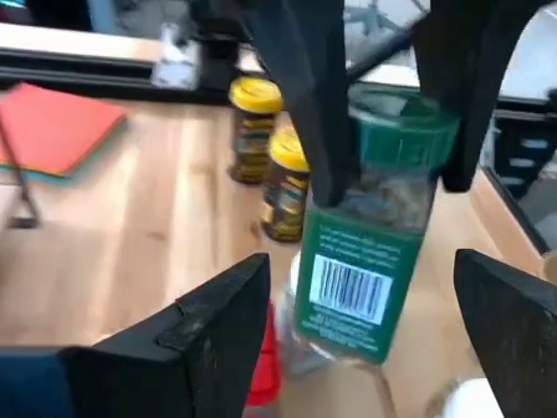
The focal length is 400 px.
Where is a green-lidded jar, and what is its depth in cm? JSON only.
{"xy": [363, 235], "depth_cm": 13.5}
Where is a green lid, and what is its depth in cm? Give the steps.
Location: (408, 130)
Endpoints: (359, 123), (455, 131)
Size in pixels = sqrt((455 - 359)^2 + (131 - 123)^2) = 96 px
Real size: about 3.0 cm
Distance = focal length * real size / size in pixels = 400 * 3.0 / 96 = 12.5 cm
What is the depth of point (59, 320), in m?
0.304
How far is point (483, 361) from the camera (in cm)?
9.0
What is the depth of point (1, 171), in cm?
39.5
